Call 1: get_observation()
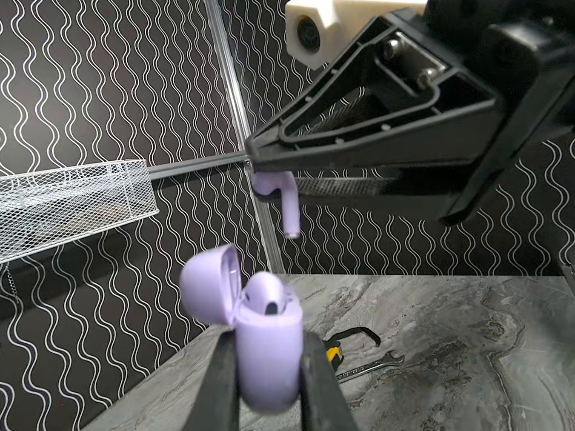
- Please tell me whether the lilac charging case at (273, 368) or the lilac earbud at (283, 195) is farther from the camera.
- The lilac earbud is farther.
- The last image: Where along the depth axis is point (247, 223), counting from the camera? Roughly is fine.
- Close to 0.97 meters.
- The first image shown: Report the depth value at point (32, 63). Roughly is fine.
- That's 0.52 meters.
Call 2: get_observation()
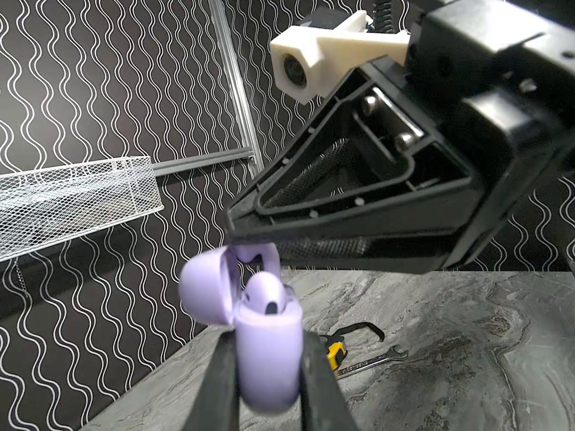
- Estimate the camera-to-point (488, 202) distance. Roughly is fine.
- Close to 0.09 meters.
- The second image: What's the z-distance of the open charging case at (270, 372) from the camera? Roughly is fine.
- About 0.08 meters from the camera.
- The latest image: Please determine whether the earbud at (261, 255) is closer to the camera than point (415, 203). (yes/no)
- No
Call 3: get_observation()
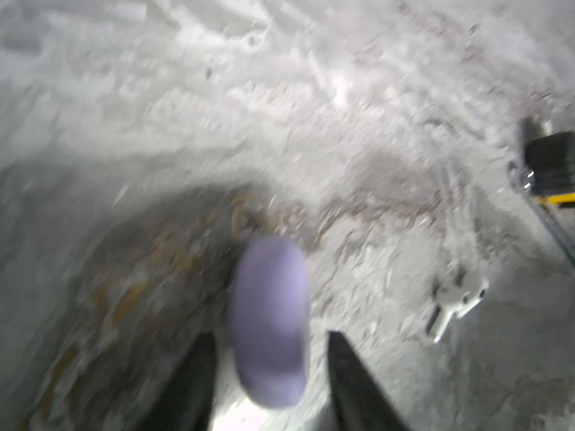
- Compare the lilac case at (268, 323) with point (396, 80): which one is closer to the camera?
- The lilac case at (268, 323) is nearer.
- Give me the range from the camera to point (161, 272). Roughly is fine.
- The depth is 0.10 meters.
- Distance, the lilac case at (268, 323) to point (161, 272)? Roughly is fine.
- They're about 0.04 meters apart.
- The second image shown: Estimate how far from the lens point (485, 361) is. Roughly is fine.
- I'd estimate 0.44 meters.
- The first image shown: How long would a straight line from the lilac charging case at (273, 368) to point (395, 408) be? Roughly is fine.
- 0.41 meters
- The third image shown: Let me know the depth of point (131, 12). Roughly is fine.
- 0.10 meters.
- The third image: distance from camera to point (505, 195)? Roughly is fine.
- Looks like 0.25 meters.
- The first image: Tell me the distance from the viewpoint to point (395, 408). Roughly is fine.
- Estimated at 0.41 meters.
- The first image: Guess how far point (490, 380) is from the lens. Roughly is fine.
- Estimated at 0.42 meters.
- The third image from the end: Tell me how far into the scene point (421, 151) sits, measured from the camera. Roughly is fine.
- The depth is 0.10 meters.
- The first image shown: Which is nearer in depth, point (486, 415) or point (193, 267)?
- point (193, 267)
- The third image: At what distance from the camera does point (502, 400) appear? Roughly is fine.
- Around 0.21 meters.
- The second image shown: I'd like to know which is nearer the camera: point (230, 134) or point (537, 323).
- That would be point (537, 323).
